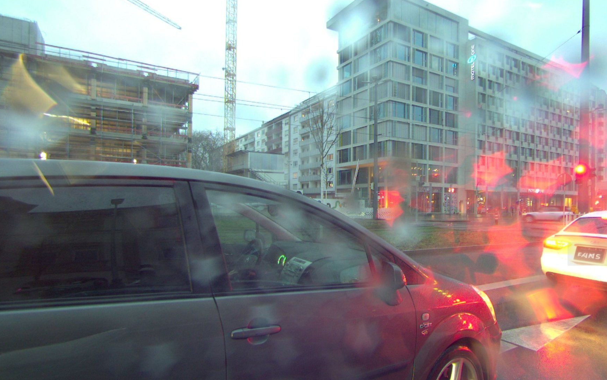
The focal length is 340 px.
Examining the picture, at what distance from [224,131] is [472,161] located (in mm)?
46728

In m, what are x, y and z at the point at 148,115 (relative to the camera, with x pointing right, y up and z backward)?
(-20.47, 9.38, -45.14)

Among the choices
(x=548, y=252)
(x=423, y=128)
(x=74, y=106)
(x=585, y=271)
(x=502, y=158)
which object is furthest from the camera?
(x=502, y=158)

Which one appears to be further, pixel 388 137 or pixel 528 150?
pixel 528 150

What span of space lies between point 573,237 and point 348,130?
197 ft

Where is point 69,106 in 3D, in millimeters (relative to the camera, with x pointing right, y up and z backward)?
(-25311, 8654, -36731)

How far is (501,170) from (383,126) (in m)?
28.9

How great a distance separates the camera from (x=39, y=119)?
35.5 metres

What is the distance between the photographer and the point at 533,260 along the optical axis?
19.0 ft

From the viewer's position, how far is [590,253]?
523 centimetres

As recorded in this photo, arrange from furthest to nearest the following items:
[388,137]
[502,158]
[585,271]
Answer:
[502,158] > [388,137] > [585,271]

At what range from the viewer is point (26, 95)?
35613mm

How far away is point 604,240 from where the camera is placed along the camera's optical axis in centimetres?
513

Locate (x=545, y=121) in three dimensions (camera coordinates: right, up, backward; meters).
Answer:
(53.44, 14.45, -77.61)

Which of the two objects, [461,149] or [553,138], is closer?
[461,149]

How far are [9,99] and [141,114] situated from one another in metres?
12.4

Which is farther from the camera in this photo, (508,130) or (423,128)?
(508,130)

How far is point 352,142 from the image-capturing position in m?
62.9

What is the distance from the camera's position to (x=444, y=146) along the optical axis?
207ft

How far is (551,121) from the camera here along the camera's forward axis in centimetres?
7920

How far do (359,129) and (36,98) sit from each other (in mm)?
46163

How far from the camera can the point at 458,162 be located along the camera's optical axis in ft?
213

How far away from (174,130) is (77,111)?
1239 centimetres
